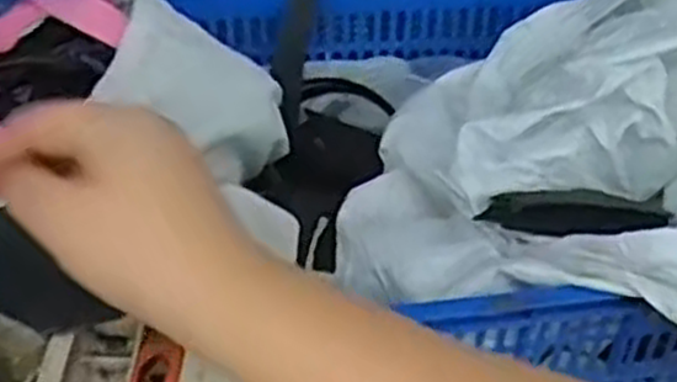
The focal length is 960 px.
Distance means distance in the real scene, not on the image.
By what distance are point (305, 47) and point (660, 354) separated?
1.399 feet

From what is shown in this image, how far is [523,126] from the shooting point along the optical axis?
0.729 m

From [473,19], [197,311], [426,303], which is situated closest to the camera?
[197,311]

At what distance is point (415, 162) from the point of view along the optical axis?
32.91 inches

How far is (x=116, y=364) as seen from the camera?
469 millimetres

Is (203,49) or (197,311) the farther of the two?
(203,49)

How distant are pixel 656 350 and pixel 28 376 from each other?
18.95 inches

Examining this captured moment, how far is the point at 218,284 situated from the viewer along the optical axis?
0.343 meters

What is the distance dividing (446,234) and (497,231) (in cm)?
4.1

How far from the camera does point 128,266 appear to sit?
1.136ft

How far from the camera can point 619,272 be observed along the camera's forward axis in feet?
2.112

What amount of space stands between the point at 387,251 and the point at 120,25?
245 millimetres

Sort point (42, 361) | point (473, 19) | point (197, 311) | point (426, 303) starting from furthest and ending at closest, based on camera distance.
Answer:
point (473, 19) → point (426, 303) → point (42, 361) → point (197, 311)

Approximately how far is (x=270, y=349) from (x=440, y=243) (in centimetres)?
39.0

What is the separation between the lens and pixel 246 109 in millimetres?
758

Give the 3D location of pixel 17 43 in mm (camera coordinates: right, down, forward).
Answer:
(-230, -106, 711)

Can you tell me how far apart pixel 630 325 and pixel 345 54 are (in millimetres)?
385

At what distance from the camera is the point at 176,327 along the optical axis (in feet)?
1.131

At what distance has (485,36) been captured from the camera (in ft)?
3.072

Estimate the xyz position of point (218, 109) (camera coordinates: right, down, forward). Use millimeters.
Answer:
(-91, -63, 739)

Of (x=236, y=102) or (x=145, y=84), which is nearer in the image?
(x=145, y=84)

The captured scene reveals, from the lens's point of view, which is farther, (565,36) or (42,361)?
(565,36)

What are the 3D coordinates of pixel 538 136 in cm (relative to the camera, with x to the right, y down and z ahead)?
(16.2, -4.4, 76.4)
